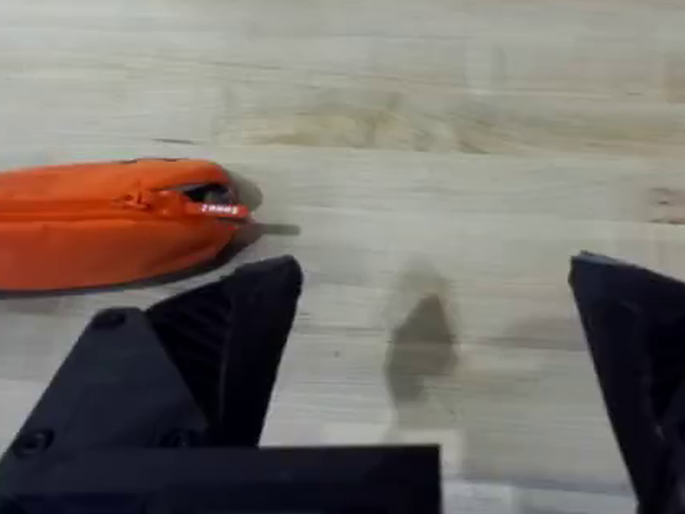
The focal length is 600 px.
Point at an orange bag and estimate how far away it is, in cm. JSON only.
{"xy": [88, 225], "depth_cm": 34.8}
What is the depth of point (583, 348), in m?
0.400
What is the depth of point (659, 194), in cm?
41.9
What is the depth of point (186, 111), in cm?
45.5
